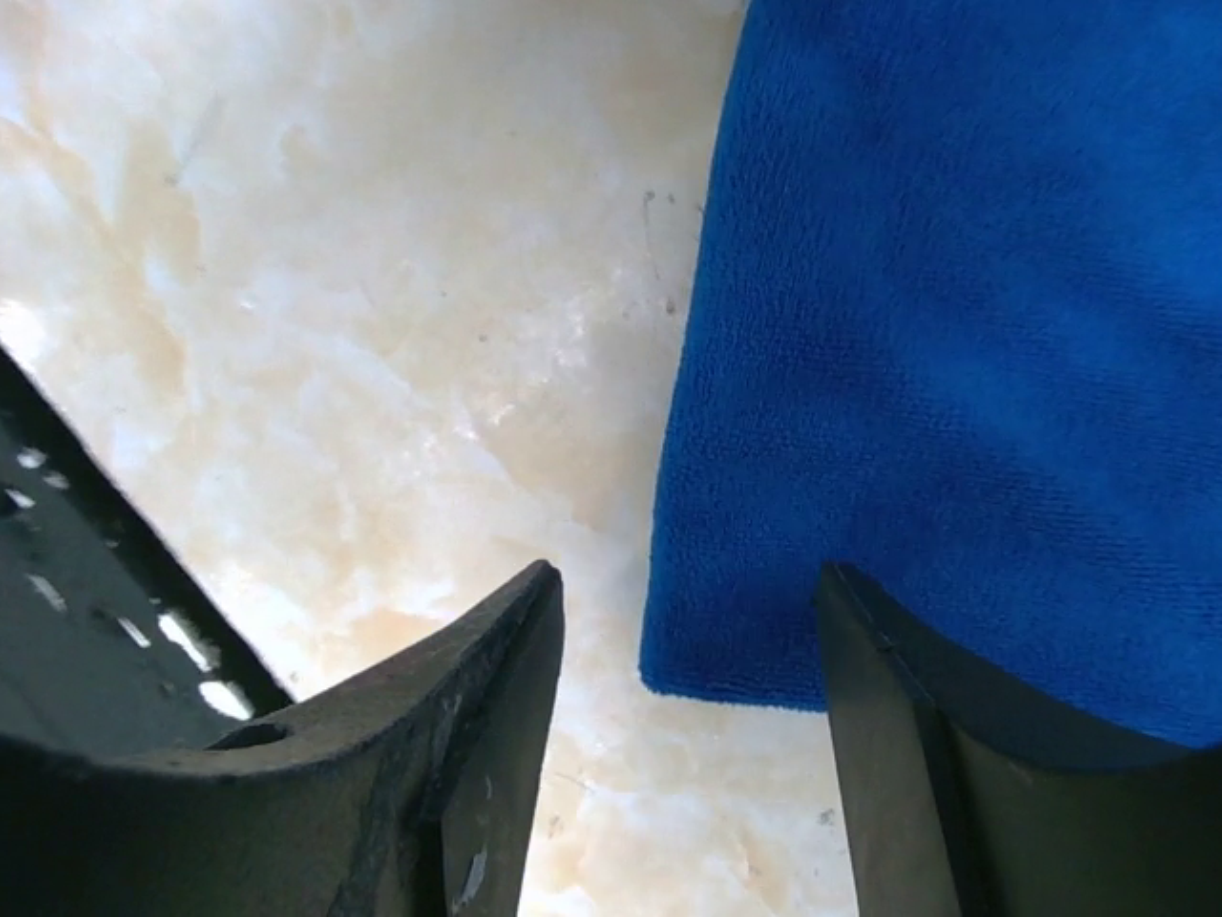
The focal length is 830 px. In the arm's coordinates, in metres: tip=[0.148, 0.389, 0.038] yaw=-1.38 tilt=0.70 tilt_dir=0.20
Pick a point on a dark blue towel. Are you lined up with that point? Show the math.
Dark blue towel: pixel (1104, 358)
Going straight down, the gripper lands at: (694, 565)
Gap right in the image ~ 0.075 m
Gap up in the image ~ 0.040 m
Image right, in the arm's axes = (cos(yaw), sin(yaw)) = (cos(-1.38), sin(-1.38)) = (0.190, -0.982)
Image up, in the arm's axes = (-sin(yaw), cos(yaw)) = (0.982, 0.190)
Move = gap right * image right + gap up * image up = 0.075 * (0.190, -0.982) + 0.040 * (0.982, 0.190) = (0.054, -0.066) m
Target = tip + move = (0.148, 0.389) + (0.054, -0.066) = (0.202, 0.323) m
Distance to move = sqrt(0.054**2 + (-0.066)**2) = 0.085 m
Lined up (within 0.02 m)? 0.085 >= 0.02, so no
